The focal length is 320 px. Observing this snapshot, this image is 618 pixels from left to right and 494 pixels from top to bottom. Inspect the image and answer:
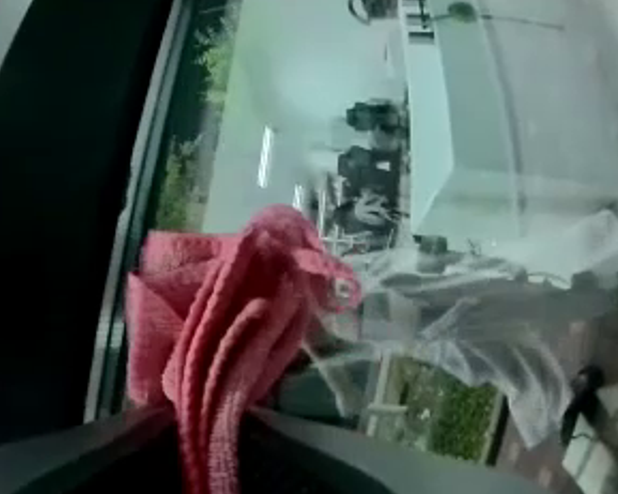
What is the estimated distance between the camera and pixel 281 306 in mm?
97

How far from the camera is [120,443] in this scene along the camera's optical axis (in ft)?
0.198

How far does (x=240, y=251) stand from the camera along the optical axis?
95mm

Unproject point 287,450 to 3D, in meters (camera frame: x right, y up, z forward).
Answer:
(-0.003, -0.052, 0.076)

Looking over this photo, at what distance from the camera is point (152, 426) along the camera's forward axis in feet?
0.244

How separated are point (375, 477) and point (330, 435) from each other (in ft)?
0.074

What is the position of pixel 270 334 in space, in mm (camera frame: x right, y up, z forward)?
(-11, -26, 95)

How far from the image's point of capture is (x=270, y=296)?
0.098 meters

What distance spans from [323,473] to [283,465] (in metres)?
0.014

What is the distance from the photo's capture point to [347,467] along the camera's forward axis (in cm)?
6.5

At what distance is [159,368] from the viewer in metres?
0.089

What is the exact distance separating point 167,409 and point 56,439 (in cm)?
3.7

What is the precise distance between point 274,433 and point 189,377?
29 mm

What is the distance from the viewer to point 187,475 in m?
0.078
